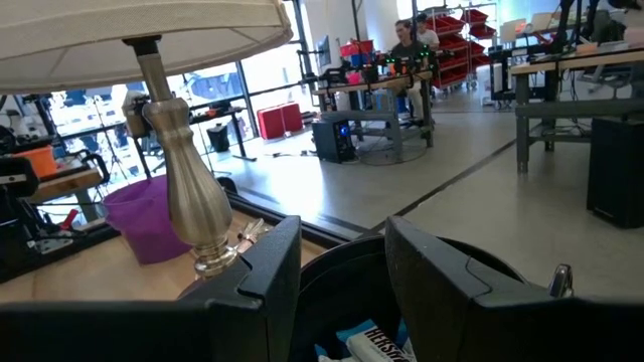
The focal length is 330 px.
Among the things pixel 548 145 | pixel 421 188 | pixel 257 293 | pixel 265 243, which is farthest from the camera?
pixel 548 145

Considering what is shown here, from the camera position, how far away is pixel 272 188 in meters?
3.479

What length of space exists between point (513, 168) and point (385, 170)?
1136 millimetres

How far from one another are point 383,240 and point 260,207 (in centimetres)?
47.8

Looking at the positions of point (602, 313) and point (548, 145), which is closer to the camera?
point (602, 313)

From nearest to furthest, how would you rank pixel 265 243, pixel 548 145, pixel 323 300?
1. pixel 265 243
2. pixel 323 300
3. pixel 548 145

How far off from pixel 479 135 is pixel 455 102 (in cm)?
192.8

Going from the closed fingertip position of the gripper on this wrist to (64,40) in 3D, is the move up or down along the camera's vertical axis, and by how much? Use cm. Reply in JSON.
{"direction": "up", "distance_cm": 9.2}

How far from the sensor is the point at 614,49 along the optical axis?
199.5 cm

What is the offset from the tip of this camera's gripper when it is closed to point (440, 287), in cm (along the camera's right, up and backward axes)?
(1.5, -0.4, 4.1)

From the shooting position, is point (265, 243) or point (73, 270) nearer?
point (265, 243)

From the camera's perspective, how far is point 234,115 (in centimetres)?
463.9

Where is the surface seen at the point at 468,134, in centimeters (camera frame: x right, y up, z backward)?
(178.0, 53.4, -393.0)

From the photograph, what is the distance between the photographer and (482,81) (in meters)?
5.356

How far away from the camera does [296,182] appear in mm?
3504

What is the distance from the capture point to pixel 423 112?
3812 millimetres

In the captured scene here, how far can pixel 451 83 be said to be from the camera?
5119 millimetres

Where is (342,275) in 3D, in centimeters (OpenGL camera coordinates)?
(1.7, -7.6, -25.7)

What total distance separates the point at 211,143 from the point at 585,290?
4.698 m

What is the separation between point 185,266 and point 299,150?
4.254 metres

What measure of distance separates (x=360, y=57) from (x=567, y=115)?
2.517 m

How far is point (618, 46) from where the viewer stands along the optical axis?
2.026 metres

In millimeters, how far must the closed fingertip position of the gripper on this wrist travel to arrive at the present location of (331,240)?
391

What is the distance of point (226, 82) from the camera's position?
4561 mm

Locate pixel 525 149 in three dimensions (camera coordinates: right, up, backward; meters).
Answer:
(1.624, 0.232, -2.573)

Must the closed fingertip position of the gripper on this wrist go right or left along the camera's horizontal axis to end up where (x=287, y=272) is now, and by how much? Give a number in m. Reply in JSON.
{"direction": "left", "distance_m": 0.019}

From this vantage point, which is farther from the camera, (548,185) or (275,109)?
(275,109)
